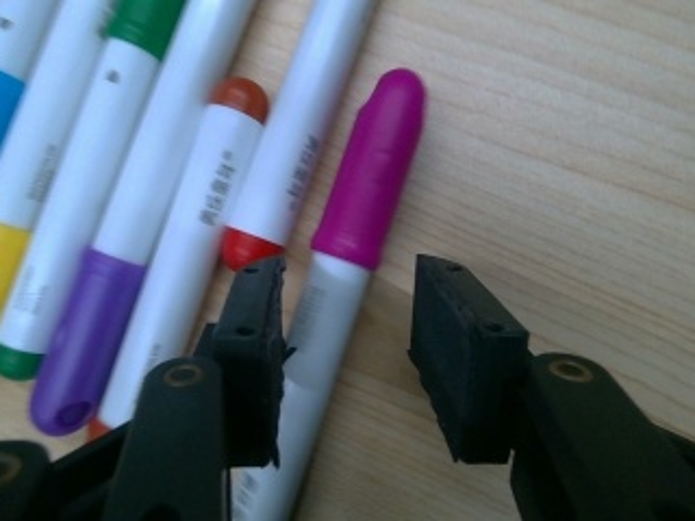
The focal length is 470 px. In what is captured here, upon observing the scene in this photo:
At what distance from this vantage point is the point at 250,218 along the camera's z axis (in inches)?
4.36

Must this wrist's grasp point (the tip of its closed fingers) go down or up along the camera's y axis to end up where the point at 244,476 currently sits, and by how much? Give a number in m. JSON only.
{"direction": "down", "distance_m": 0.045}

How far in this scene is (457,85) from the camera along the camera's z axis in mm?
125

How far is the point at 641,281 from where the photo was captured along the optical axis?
0.398 feet

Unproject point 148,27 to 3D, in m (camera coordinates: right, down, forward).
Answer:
(-0.050, -0.059, 0.114)

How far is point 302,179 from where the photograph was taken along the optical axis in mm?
113

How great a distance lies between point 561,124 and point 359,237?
6.1cm

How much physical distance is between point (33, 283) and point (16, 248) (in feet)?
0.04

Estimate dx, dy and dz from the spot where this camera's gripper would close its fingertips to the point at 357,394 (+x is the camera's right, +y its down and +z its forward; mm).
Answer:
(3, 28, 9)

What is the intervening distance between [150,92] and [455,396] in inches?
4.00

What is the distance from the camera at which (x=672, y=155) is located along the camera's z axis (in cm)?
12.3

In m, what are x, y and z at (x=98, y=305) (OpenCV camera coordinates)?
(-0.061, 0.011, 0.111)

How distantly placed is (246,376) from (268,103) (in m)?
0.08

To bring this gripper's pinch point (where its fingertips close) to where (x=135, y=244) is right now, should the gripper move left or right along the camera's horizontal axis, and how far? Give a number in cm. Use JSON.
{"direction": "left", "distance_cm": 5.2}

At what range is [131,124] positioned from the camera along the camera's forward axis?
0.12 m

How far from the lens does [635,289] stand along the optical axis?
121 mm

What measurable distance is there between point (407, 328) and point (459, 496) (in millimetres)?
43

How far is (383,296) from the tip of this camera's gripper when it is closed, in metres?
0.01

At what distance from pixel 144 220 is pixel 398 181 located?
0.204 ft

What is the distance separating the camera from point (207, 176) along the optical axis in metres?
0.11

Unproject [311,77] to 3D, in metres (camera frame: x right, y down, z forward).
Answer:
(-0.009, -0.044, 0.112)

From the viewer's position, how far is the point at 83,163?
0.371 feet
